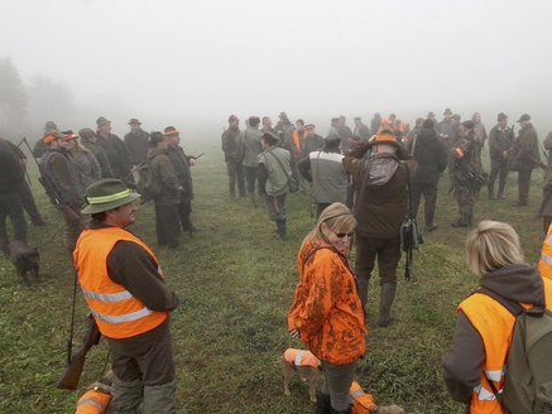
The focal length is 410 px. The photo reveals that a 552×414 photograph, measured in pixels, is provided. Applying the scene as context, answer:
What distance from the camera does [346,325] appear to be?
10.6 ft

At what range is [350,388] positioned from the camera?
3691 mm

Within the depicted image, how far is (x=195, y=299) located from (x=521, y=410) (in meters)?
5.01

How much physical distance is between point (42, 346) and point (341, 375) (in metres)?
4.05

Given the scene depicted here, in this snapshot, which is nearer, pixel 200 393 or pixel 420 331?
pixel 200 393

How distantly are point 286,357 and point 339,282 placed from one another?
1.45 meters

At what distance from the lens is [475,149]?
33.7 feet

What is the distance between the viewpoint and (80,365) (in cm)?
362

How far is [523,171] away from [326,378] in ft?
31.4

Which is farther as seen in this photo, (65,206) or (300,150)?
(300,150)

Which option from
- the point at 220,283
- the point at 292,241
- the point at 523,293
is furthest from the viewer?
the point at 292,241

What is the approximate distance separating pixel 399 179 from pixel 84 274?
11.7 feet

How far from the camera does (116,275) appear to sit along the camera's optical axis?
2.97 metres

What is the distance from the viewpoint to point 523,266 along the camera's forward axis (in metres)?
2.22

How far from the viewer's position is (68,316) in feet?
19.8

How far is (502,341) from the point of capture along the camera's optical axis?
2094 millimetres

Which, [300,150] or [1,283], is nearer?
[1,283]

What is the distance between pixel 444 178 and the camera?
1455cm

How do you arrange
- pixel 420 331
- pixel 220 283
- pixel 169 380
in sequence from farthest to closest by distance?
pixel 220 283 → pixel 420 331 → pixel 169 380

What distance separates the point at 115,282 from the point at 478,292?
242 centimetres

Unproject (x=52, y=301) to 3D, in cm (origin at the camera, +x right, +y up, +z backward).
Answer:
(-354, -149, -648)

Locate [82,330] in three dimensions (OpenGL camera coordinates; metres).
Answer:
(-2.72, -1.73, -5.76)

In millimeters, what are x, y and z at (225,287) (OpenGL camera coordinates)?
(-853, -1352, -6905)
